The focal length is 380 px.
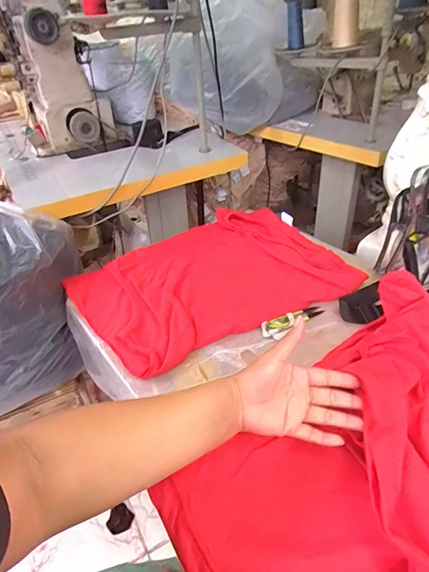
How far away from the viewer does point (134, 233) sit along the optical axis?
63.42 inches

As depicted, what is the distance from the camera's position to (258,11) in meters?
0.995

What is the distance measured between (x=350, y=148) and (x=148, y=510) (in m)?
1.093

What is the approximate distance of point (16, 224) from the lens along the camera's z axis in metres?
0.700

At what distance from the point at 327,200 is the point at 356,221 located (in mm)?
133

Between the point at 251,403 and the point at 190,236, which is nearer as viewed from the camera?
the point at 251,403

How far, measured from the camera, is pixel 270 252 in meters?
0.762

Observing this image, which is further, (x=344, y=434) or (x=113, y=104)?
(x=113, y=104)

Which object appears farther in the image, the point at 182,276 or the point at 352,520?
the point at 182,276

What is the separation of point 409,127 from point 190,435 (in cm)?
62.5

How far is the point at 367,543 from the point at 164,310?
16.36 inches

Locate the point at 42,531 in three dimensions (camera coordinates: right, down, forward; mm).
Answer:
(-135, 193, 296)

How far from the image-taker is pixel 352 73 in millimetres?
1090

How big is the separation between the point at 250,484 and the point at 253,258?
1.470 feet

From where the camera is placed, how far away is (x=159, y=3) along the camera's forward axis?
68.6cm

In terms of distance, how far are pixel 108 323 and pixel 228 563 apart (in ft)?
1.261

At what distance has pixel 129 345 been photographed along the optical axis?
56.6 centimetres

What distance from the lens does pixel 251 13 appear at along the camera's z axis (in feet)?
3.272

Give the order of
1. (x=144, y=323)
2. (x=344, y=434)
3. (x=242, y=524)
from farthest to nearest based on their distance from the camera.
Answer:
(x=144, y=323) → (x=344, y=434) → (x=242, y=524)

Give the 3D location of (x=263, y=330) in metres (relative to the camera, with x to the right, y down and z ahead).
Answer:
(0.077, 0.070, 0.599)

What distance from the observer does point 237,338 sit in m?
0.584

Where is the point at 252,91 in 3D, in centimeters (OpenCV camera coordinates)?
(10.6, -54.9, 106.7)

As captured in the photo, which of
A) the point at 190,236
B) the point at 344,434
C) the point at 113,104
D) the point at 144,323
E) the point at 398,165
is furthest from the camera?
the point at 113,104
